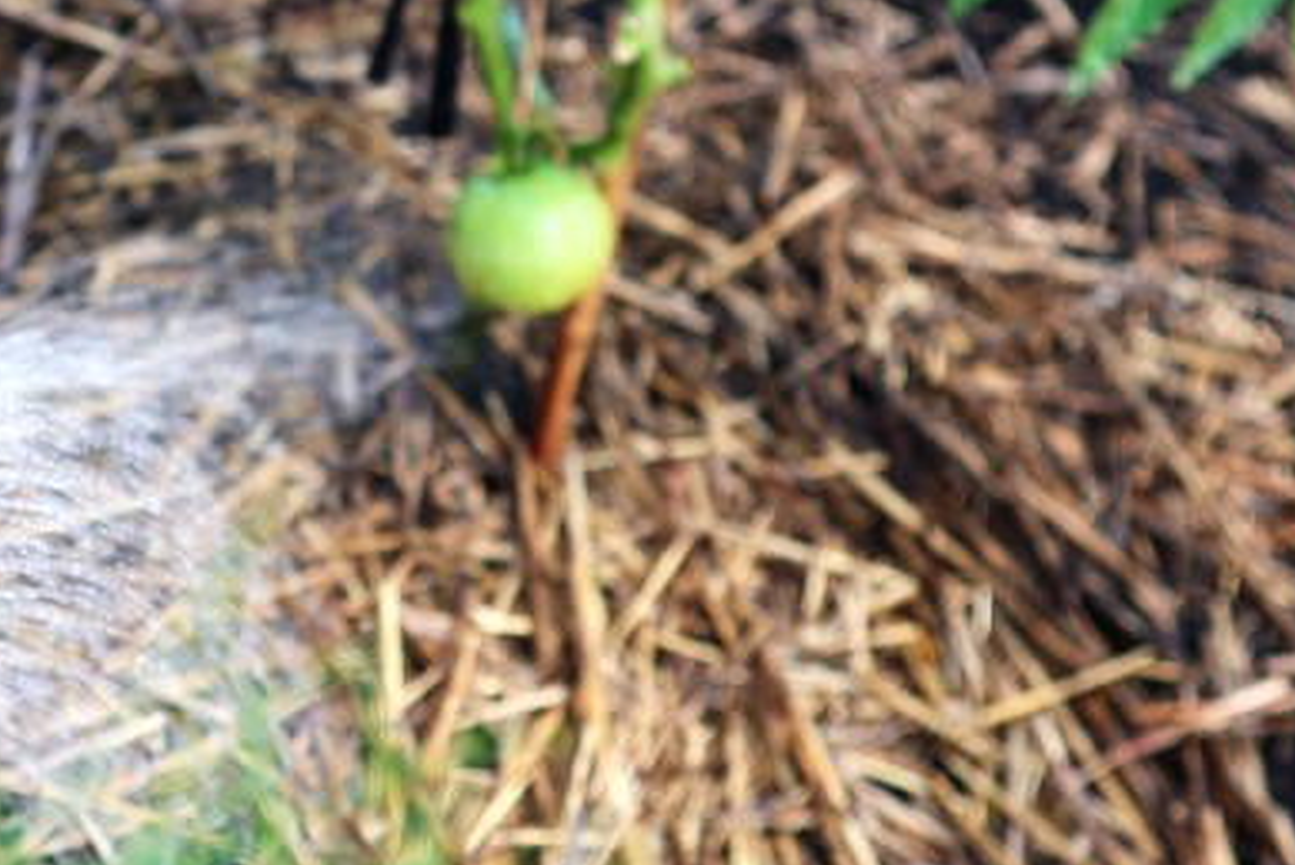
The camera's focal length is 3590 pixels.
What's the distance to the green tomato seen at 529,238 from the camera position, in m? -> I'd estimate 0.70 meters.
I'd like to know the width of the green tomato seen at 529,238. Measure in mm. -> The green tomato seen at 529,238: about 34 millimeters.
